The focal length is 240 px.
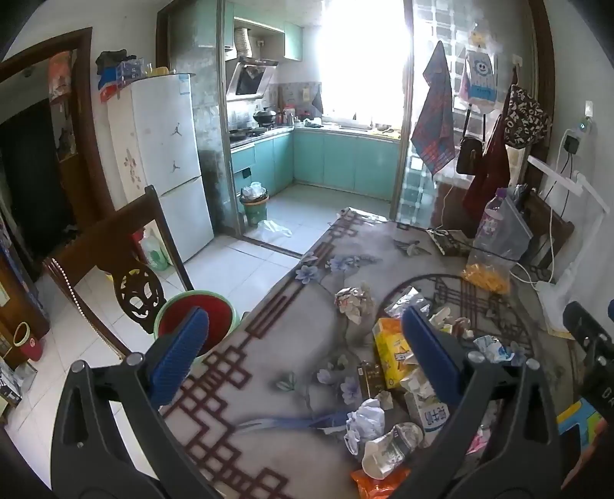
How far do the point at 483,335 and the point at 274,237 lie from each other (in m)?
1.811

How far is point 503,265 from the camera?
0.462 meters

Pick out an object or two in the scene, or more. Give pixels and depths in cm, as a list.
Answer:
- table [238, 384]: 34.2 cm

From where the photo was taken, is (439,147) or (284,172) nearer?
(439,147)

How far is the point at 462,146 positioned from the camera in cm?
86.6

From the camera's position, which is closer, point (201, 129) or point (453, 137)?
point (453, 137)

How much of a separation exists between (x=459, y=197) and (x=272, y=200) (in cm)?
205.6

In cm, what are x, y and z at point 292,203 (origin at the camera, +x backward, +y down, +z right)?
(-262.5, -42.0, -14.1)

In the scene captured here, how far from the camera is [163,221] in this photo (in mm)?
638

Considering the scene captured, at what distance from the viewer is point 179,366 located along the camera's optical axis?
0.257 ft

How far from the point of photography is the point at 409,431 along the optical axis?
222 millimetres

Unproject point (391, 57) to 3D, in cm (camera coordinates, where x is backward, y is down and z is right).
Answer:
(-208.5, -223.8, 104.8)

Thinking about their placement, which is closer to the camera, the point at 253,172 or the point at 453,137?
the point at 453,137

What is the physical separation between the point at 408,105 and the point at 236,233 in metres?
1.680

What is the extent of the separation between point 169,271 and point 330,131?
88.62 inches

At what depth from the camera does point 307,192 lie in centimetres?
287.4

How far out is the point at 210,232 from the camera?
197.1 cm

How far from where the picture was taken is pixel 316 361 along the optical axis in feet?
1.268
